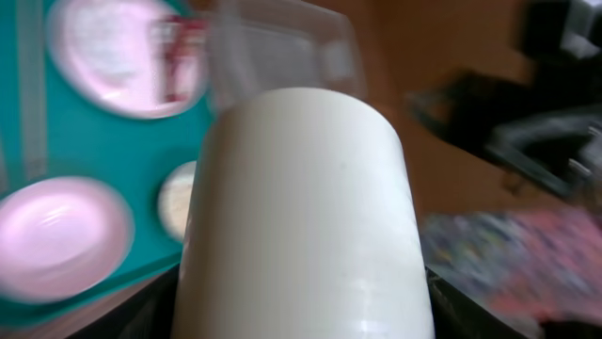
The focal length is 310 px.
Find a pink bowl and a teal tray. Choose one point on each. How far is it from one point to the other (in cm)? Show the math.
Pink bowl: at (66, 217), depth ≈ 33.3 cm
Teal tray: at (118, 150), depth ≈ 39.7 cm
Difference across the image ≈ 8.0 cm
Depth difference = 39.7 - 33.3 = 6.4 cm
Distance = sqrt(difference across the image^2 + depth difference^2) = sqrt(8.0^2 + 6.4^2) = 10.2 cm
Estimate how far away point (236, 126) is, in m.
0.079
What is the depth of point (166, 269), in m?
0.414
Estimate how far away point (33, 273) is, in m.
0.302
